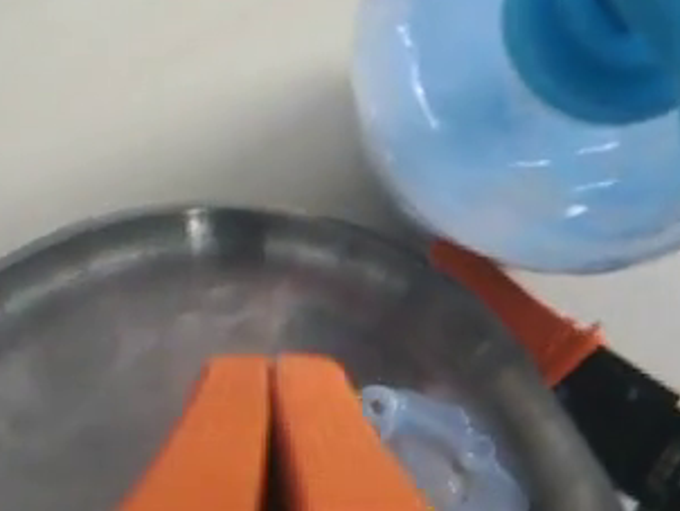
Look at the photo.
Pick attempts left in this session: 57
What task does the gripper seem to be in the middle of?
Handling an item in a dish
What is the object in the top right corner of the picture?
It is a rounded, translucent blue container with a darker blue top.
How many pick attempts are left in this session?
57 pick attempts
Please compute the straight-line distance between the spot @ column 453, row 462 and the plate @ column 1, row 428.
About 14.5 cm.
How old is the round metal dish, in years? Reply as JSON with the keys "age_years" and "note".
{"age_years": null, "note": "The dish's age can't be told from the photo."}
